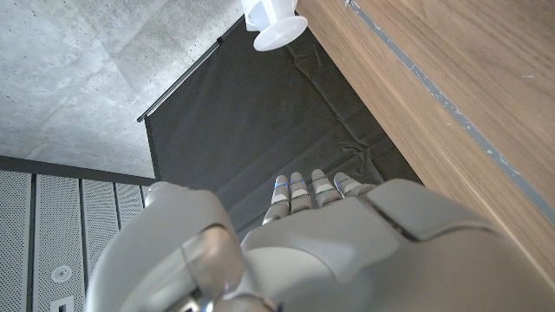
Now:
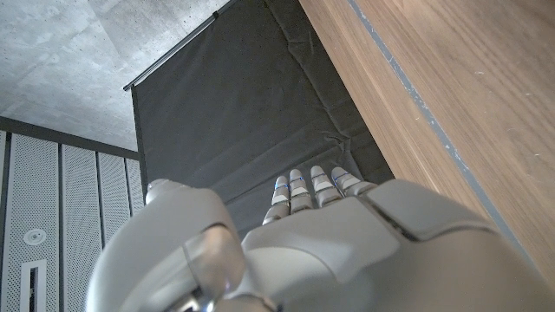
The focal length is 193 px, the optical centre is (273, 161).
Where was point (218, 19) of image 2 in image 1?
[222, 44]
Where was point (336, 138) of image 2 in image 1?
[355, 147]
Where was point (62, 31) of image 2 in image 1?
[79, 75]
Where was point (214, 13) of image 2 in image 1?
[218, 39]
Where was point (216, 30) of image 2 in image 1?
[221, 55]
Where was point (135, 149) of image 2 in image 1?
[151, 176]
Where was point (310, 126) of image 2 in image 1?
[325, 138]
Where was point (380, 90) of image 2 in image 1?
[400, 97]
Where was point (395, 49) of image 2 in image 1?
[417, 57]
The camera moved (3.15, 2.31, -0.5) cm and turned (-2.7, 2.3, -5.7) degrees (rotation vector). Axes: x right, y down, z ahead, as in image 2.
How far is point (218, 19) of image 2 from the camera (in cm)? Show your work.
In image 1: (222, 44)
Lens distortion: small, but non-square pixels can throw off triangulation
Depth ≈ 88.6 cm
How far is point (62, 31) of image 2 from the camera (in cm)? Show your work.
In image 1: (79, 75)
Lens distortion: small, but non-square pixels can throw off triangulation
Depth ≈ 80.0 cm
